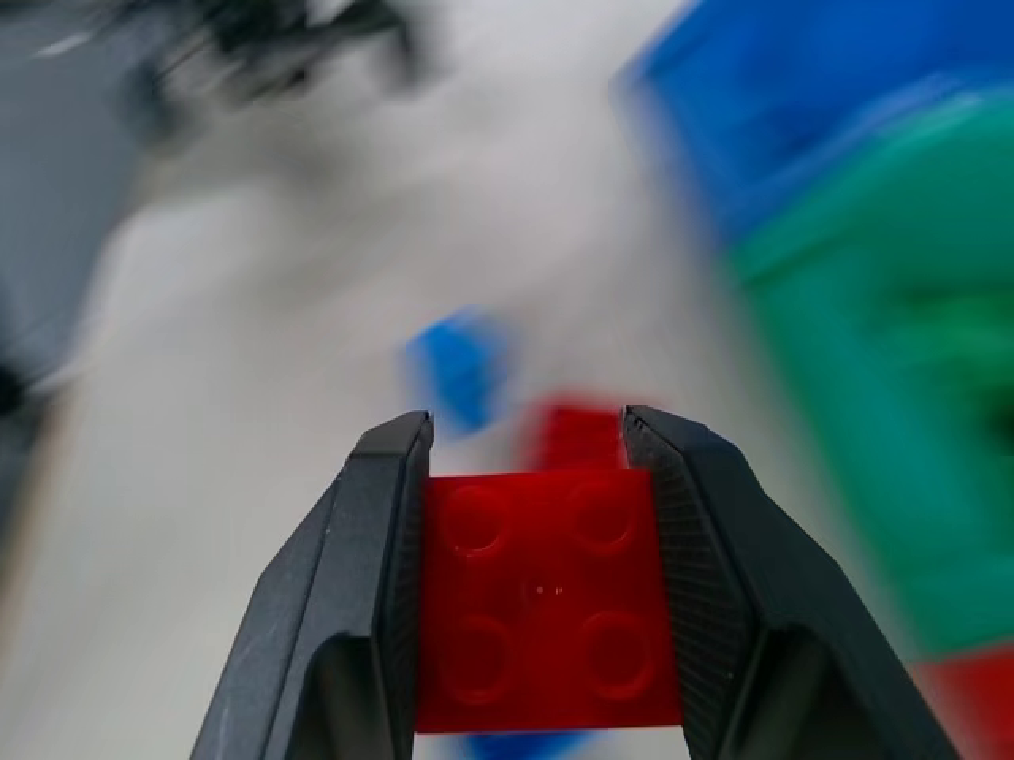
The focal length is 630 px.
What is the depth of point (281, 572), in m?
0.064
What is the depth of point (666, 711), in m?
0.073
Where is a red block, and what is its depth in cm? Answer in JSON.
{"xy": [547, 599], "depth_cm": 7.7}
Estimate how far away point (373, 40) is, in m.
0.241
